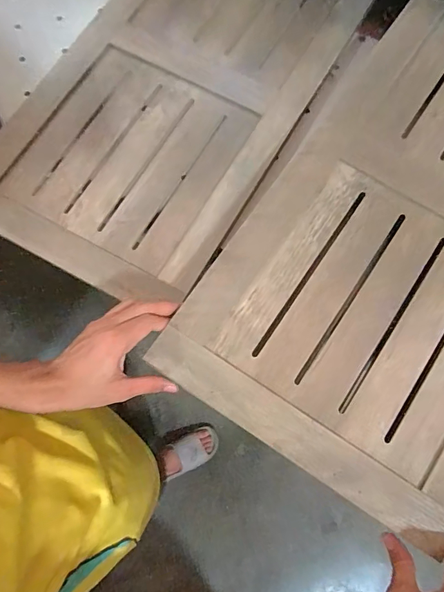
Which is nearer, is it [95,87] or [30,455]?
[30,455]

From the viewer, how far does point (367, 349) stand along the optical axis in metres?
0.452

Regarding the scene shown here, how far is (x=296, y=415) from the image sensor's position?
16.88 inches

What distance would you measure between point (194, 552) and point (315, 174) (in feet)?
4.369

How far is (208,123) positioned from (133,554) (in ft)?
4.560

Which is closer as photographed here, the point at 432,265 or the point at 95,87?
the point at 432,265

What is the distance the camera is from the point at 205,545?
131.8cm

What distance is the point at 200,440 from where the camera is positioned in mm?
1426

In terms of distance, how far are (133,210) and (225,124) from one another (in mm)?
198

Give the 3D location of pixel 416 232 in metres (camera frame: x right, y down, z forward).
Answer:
(0.251, -0.076, 0.502)

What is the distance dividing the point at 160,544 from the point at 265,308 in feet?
4.055

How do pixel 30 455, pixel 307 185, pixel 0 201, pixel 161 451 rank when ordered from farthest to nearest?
pixel 161 451 > pixel 0 201 > pixel 307 185 > pixel 30 455

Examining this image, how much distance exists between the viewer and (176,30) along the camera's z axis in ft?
2.430

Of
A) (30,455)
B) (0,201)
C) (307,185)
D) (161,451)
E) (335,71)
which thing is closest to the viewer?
(30,455)

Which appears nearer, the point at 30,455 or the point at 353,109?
the point at 30,455

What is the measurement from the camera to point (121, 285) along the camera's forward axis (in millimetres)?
570

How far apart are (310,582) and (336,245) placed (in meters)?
1.377

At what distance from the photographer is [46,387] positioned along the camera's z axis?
0.420 metres

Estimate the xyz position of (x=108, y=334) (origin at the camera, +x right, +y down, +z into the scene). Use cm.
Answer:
(-11.8, 4.6, 43.6)

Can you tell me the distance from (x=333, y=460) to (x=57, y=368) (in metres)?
0.310

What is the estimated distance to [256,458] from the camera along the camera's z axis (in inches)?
53.74

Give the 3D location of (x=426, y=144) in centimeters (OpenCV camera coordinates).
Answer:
(28.0, -19.7, 54.4)

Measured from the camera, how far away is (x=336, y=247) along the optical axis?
502 millimetres
